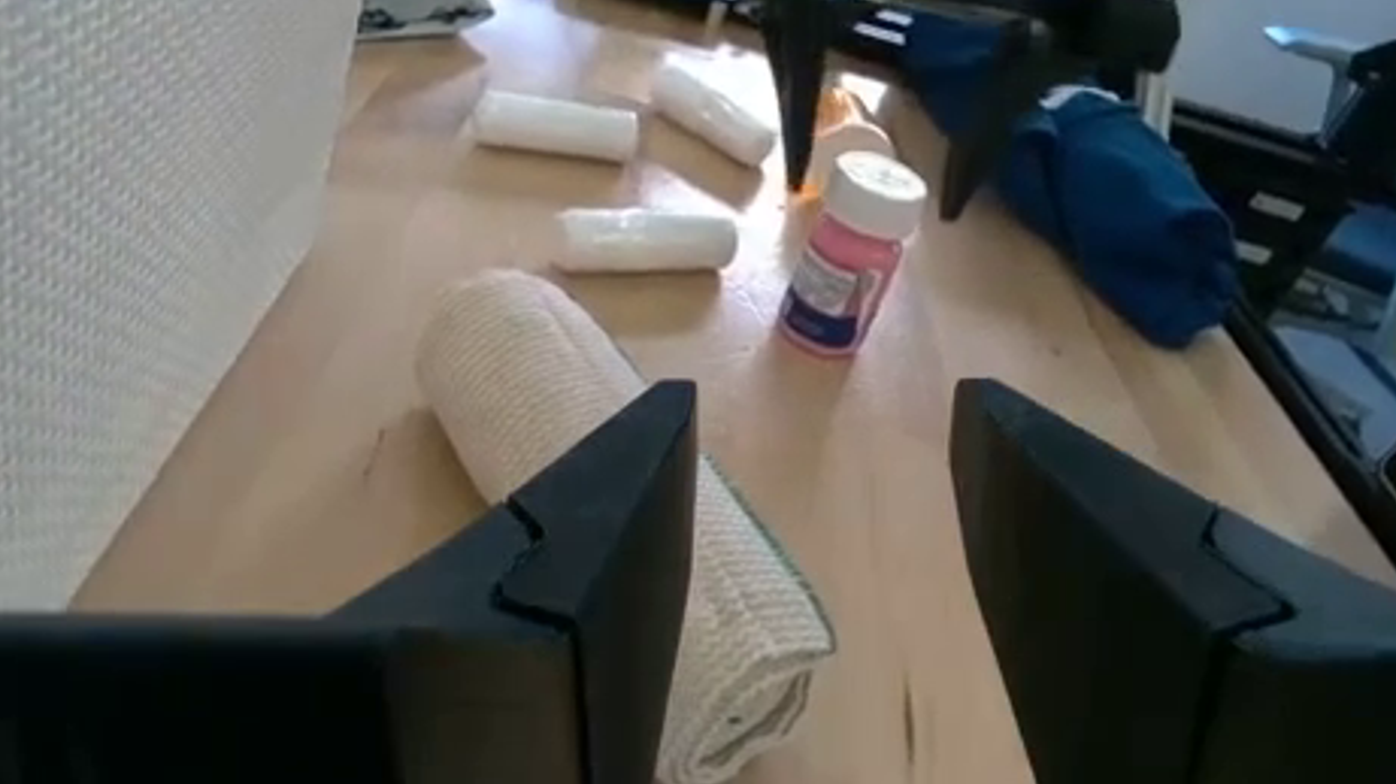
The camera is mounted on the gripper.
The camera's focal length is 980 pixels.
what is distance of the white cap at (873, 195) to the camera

About 38.3 centimeters from the camera.

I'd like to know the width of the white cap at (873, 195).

That'd be about 3.7 centimeters.

